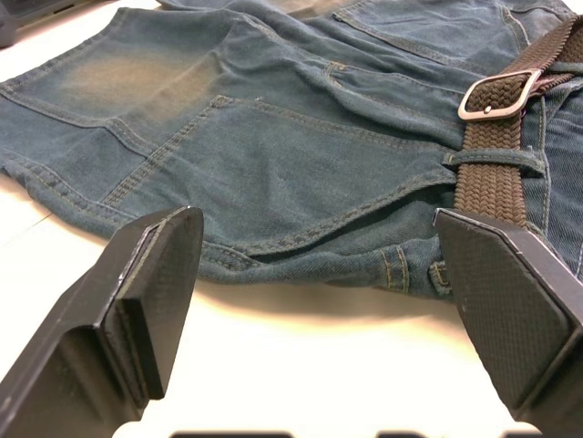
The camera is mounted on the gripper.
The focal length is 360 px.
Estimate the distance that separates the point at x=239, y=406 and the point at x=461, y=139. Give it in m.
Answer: 0.225
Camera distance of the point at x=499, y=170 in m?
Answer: 0.223
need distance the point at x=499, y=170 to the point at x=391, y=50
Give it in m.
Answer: 0.185
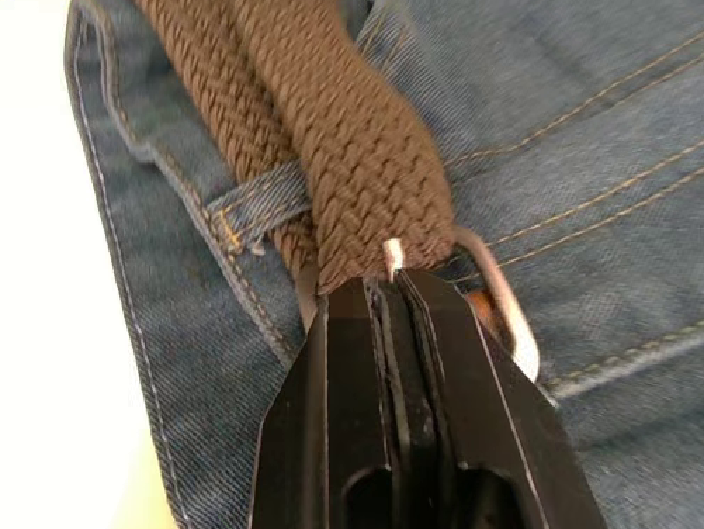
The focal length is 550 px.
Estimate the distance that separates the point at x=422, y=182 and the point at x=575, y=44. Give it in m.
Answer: 0.092
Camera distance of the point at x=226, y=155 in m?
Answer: 0.127
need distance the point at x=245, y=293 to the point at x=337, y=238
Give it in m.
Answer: 0.030
